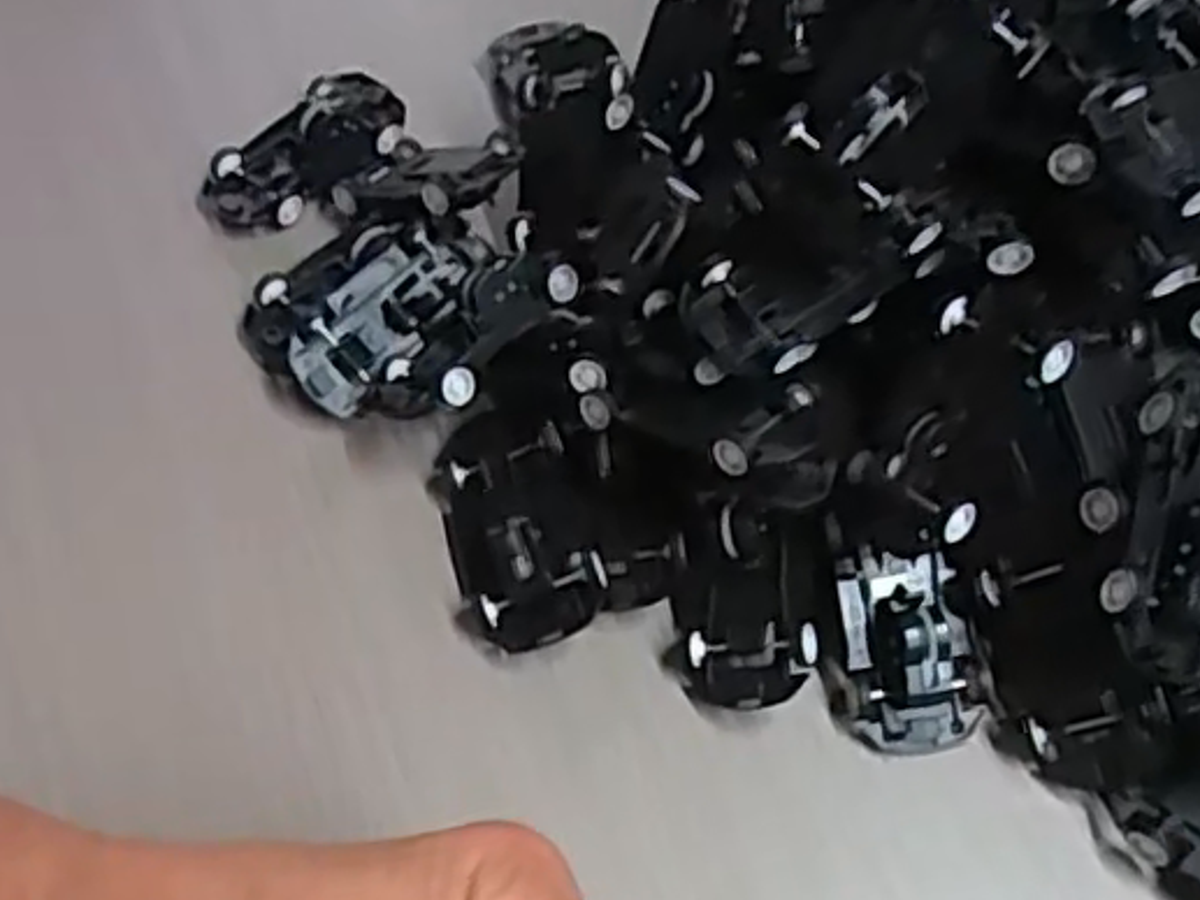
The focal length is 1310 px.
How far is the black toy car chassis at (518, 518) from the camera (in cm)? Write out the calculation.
Opposite edges: (490, 409), (548, 645)
Real size ≈ 5.9 cm
Size in the image = √((548 - 490)² + (645 - 409)²) = 243 px
Distance = focal length · real size / size in the image = 1310 · 5.9 / 243 = 31.8 cm
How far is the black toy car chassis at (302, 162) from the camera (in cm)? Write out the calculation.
Opposite edges: (212, 222), (391, 89)
Real size ≈ 6.4 cm
Size in the image = √((391 - 212)² + (222 - 89)²) = 223 px
Distance = focal length · real size / size in the image = 1310 · 6.4 / 223 = 37.6 cm
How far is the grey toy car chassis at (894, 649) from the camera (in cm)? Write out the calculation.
Opposite edges: (904, 554), (904, 755)
Real size ≈ 4.5 cm
Size in the image = 755 - 554 = 201 px
Distance = focal length · real size / size in the image = 1310 · 4.5 / 201 = 29.3 cm
